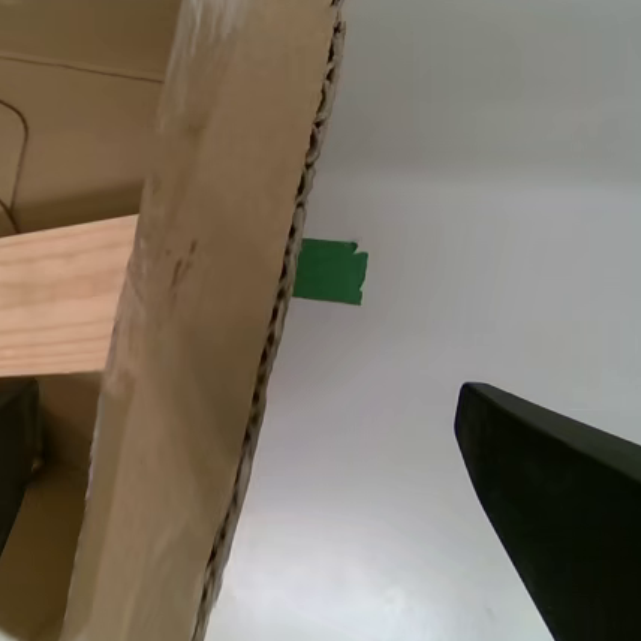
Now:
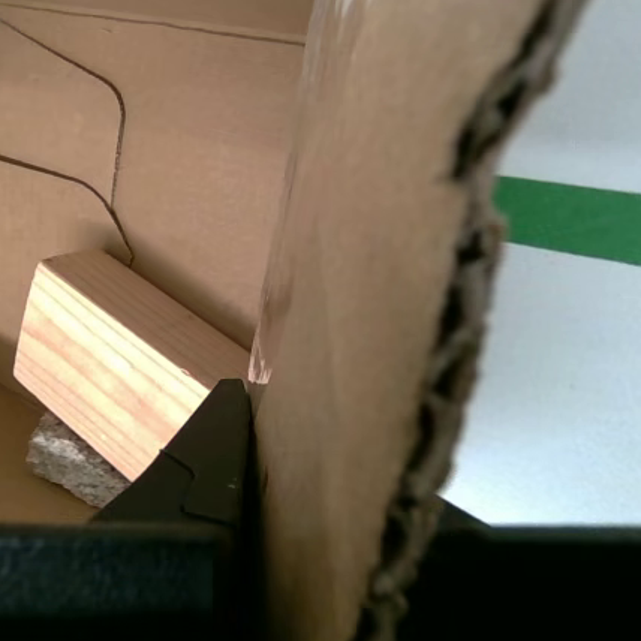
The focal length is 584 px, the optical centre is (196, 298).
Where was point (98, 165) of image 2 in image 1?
[0, 176]
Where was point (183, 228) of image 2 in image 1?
[72, 225]
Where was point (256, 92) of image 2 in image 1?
[135, 117]
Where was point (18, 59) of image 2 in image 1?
out of view
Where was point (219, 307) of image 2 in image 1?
hidden
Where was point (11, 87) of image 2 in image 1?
out of view
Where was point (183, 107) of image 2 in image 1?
[76, 128]
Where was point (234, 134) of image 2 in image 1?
[116, 148]
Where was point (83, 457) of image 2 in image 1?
out of view
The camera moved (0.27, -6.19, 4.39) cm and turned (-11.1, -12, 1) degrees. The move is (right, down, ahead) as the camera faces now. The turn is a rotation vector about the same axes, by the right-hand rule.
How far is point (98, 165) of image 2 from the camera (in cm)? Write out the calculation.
In image 1: (0, 176)
Lens distortion: small
Corrected for the turn = (0, 176) rotated by (11.1, 12, -1) degrees = (119, 63)
Shift in y = 63 - 165 = -102 px
Pixels from centre = 63 - 298 = -235 px
Depth = (focal length · move down - pixels from centre · move ahead) / shift = (584 · (-6.19) - (-235) · 4.39) / (-102) = (-3614.96 - (-1031.65)) / (-102) = -2583.31 / (-102) = 25.3 cm
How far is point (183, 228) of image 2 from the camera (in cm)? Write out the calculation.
In image 1: (72, 225)
Lens distortion: small
Corrected for the turn = (72, 225) rotated by (11.1, 12, -1) degrees = (192, 110)
Shift in y = 110 - 228 = -118 px
Pixels from centre = 110 - 298 = -188 px
Depth = (focal length · move down - pixels from centre · move ahead) / shift = (584 · (-6.19) - (-188) · 4.39) / (-118) = (-3614.96 - (-825.32)) / (-118) = -2789.64 / (-118) = 23.6 cm
